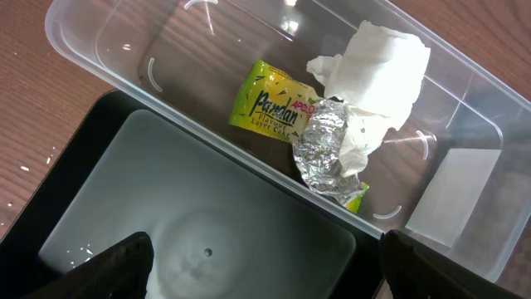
Ignoring sideways offset, the white napkin seen at <377, 74> is ahead of the fingertips along the gripper's axis by 13.0 cm.
To be in line with the white napkin seen at <377, 74>, the fingertips should slide 8.0 cm to the right.
